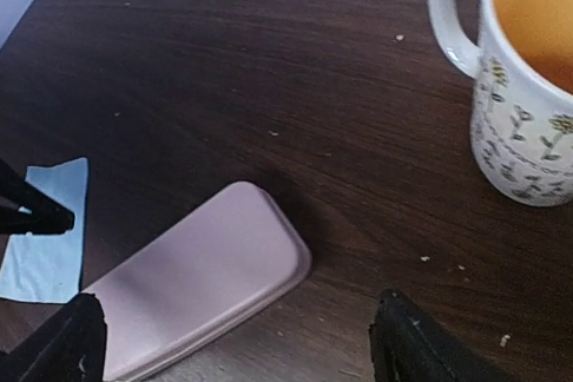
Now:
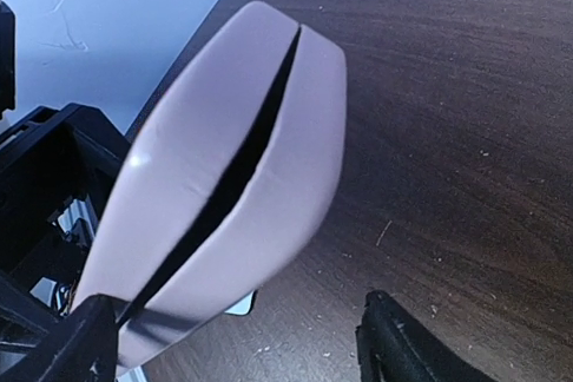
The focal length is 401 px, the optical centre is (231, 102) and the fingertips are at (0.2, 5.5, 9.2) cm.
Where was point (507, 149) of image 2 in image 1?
[295, 128]
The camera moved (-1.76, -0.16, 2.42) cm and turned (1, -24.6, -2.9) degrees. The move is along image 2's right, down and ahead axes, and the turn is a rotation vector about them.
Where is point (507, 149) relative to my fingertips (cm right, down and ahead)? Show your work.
Match in image 1: (295, 128)
Lens distortion: too large to triangulate
Depth by eye ~ 20.3 cm
Right of the camera ~ 16.9 cm
Down from the camera ~ 2.8 cm
Offset = (right, down, depth) - fingertips = (16.9, 2.8, 20.3) - (0.2, 5.5, 9.2) = (16.7, -2.7, 11.1) cm
If I closed now, would that point be between the fingertips? no
